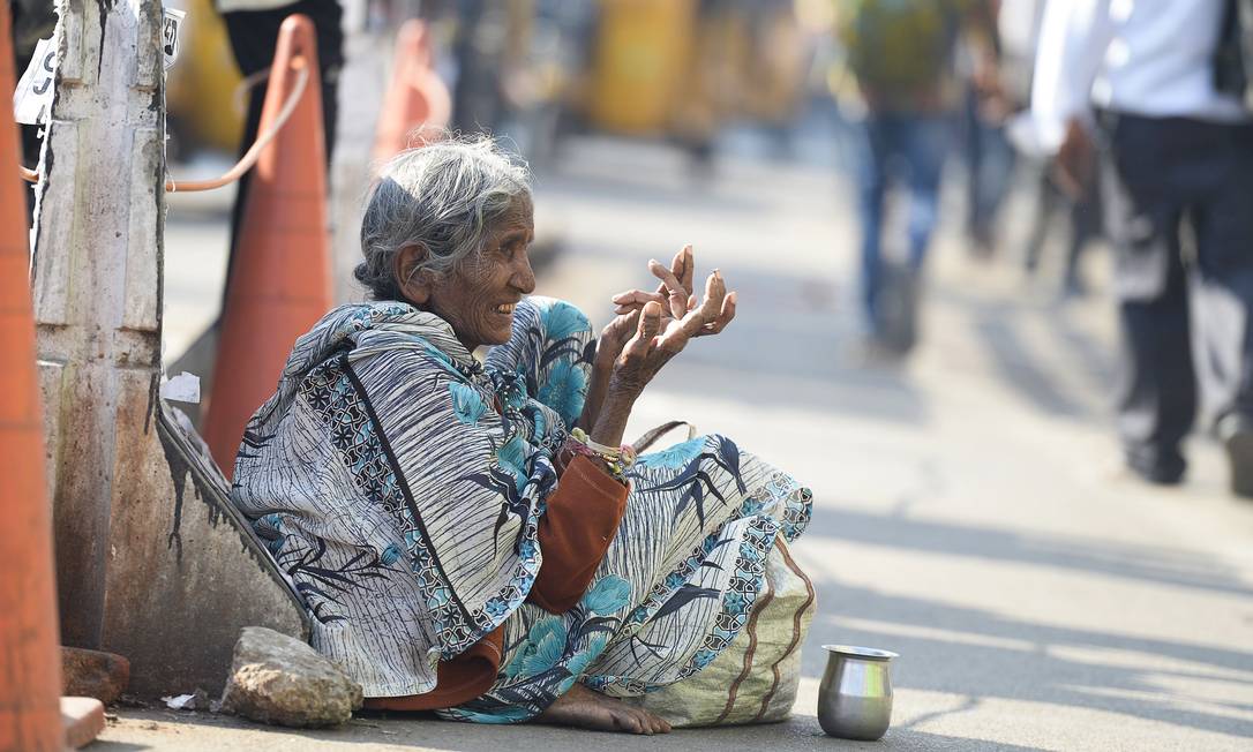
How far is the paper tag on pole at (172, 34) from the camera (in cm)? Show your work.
Endpoints: (170, 7), (169, 69)
Real size ≈ 11.2 cm
Apparent size = √((170 - 169)² + (69 - 7)²) = 62 px
Focal length ≈ 4000 px
Depth = focal length · real size / apparent size = 4000 · 11.2 / 62 = 722.6 cm
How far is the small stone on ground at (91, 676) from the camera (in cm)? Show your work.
Endpoints: (62, 676), (130, 676)
Real size ≈ 11.3 cm
Apparent size = 130 - 62 = 68 px
Depth = focal length · real size / apparent size = 4000 · 11.3 / 68 = 664.7 cm
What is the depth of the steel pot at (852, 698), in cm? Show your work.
Endpoints: (857, 646), (857, 740)
Real size ≈ 17.4 cm
Apparent size = 740 - 646 = 94 px
Depth = focal length · real size / apparent size = 4000 · 17.4 / 94 = 740.4 cm
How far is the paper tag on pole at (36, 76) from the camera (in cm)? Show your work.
Endpoints: (45, 39), (26, 125)
Real size ≈ 15.6 cm
Apparent size = √((45 - 26)² + (125 - 39)²) = 88 px
Depth = focal length · real size / apparent size = 4000 · 15.6 / 88 = 709.1 cm
